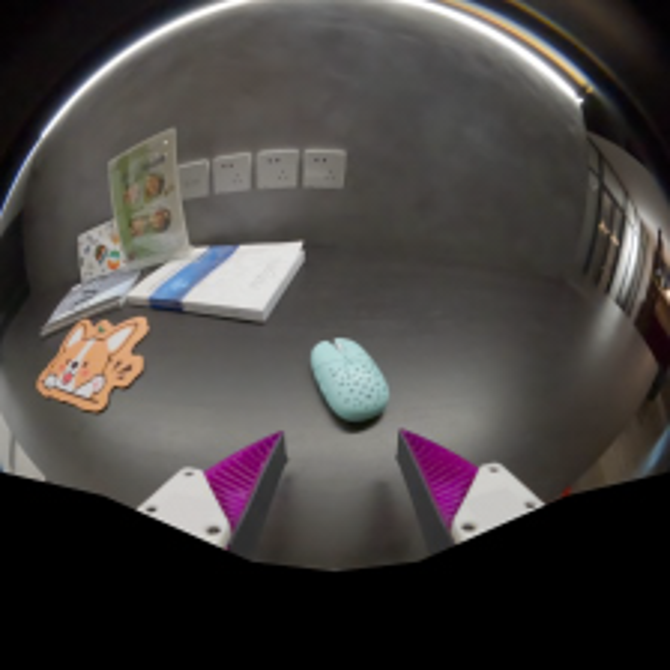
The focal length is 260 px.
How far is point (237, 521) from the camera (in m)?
0.069
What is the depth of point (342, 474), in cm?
19.3
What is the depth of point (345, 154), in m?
0.462
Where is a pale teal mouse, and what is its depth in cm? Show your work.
Pixel: (351, 384)
Edges: (325, 391), (376, 365)
Size in the image = √((376 - 325)² + (391 - 365)²) = 57 px
True size ≈ 5.5 cm
Depth = focal length × true size / size in the image = 260 × 5.5 / 57 = 25.1 cm
